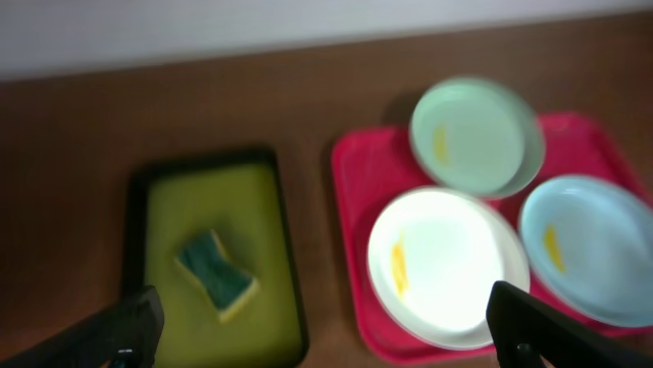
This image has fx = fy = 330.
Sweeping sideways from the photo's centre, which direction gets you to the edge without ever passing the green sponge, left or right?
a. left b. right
b
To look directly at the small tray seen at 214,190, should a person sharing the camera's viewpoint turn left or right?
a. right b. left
b
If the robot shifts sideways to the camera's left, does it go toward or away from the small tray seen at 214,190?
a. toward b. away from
a
